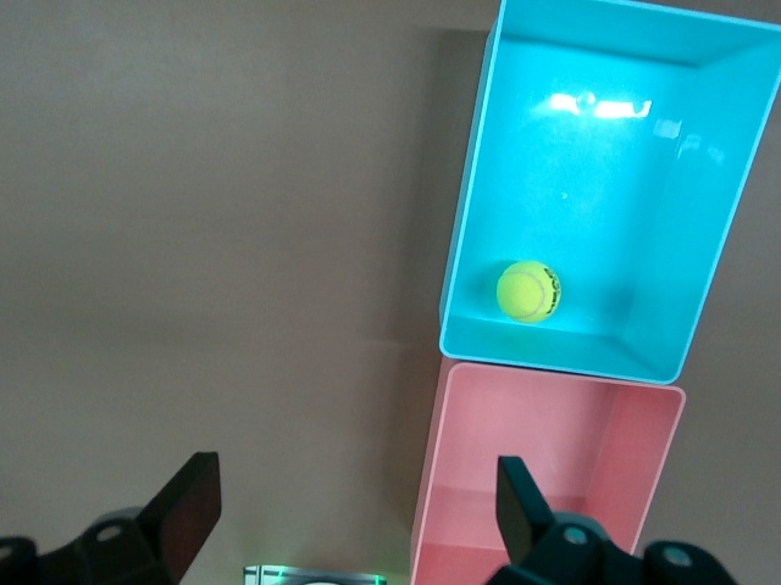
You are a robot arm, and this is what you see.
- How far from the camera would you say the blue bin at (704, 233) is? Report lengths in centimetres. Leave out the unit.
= 44.6
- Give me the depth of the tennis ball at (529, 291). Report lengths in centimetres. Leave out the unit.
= 47.9
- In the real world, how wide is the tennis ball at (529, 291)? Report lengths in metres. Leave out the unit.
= 0.063
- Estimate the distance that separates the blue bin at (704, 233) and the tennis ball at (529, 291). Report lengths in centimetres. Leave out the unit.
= 17.2
